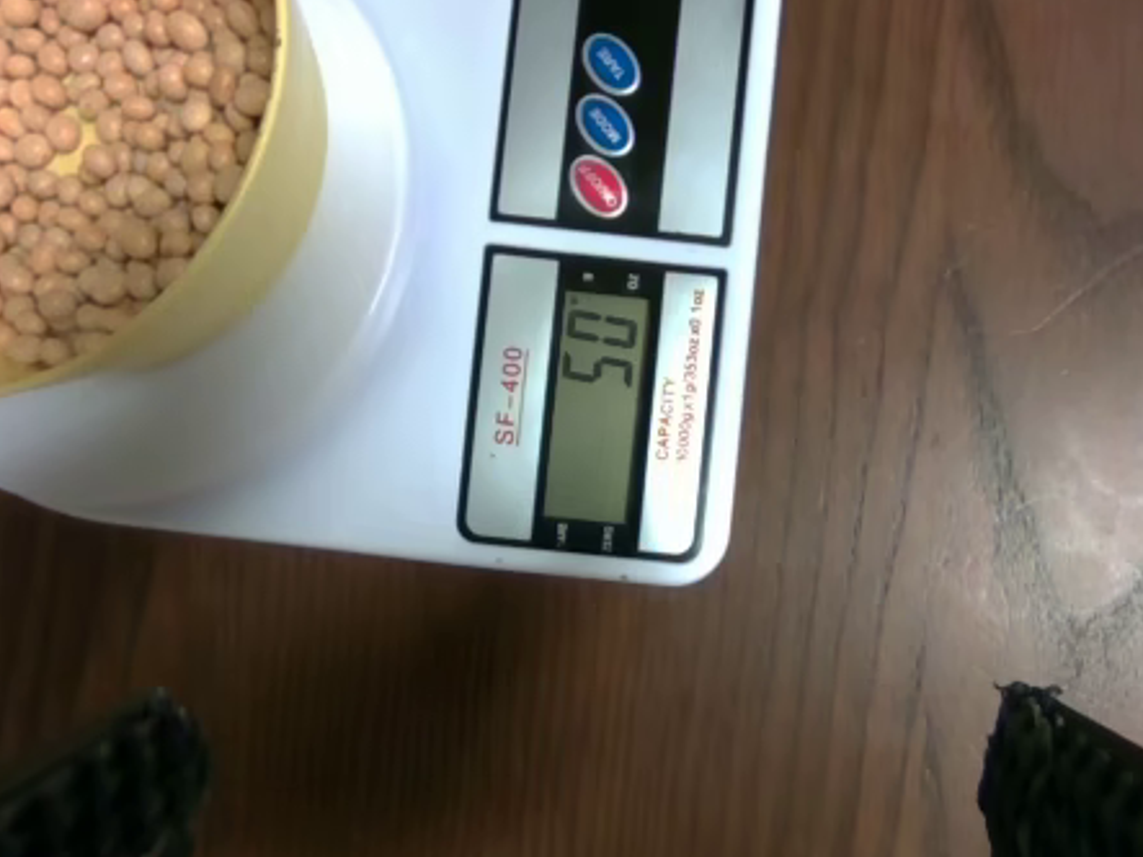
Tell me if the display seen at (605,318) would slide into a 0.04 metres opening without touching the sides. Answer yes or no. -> Yes
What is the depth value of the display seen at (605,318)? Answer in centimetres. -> About 19.6 centimetres
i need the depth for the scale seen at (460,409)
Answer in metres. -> About 0.194 metres
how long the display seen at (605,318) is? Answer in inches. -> About 2.1 inches
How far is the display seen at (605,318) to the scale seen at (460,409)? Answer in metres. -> About 0.040 metres
